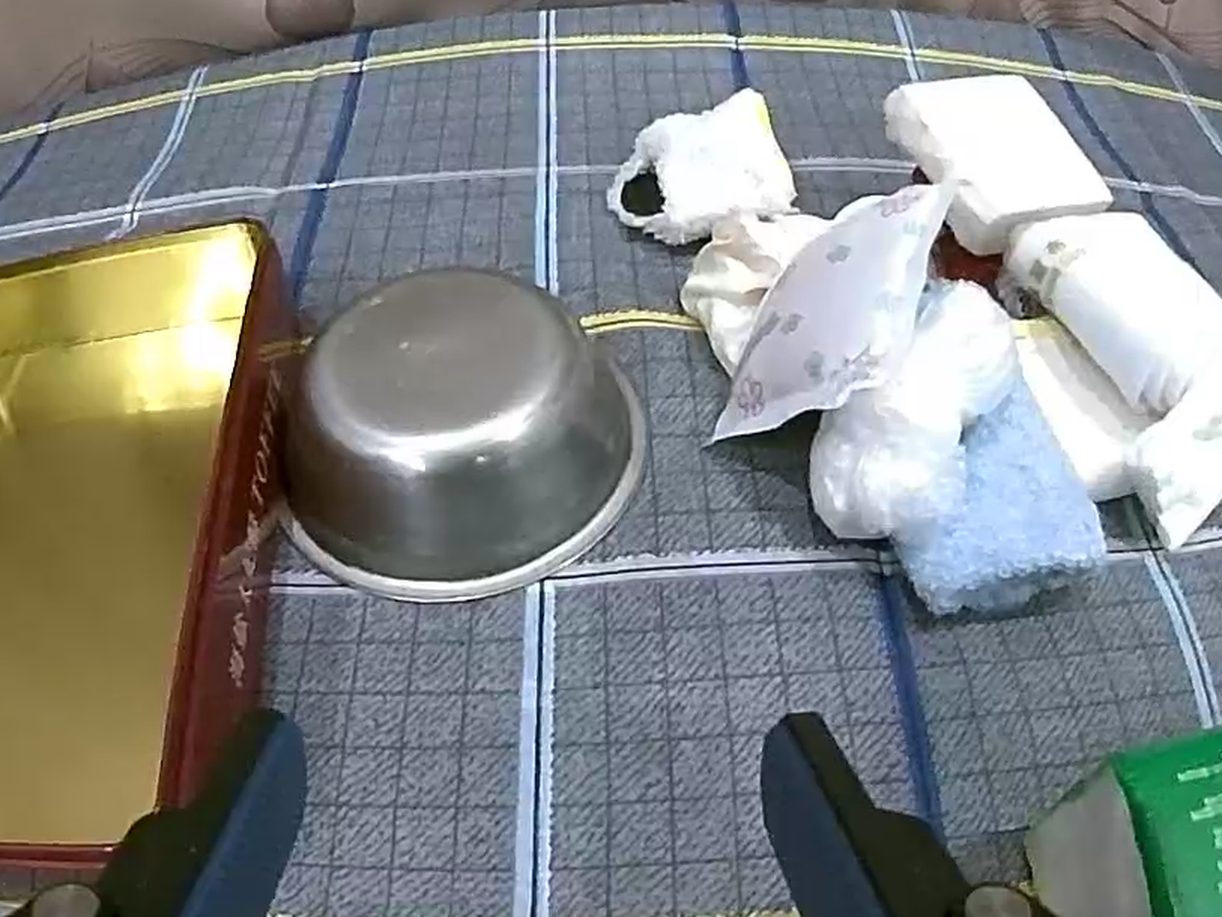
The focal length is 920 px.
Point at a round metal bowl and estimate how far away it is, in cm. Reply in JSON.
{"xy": [466, 438], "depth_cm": 26.3}
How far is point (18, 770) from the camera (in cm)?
24.2
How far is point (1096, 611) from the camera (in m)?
0.249
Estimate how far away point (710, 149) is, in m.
0.351
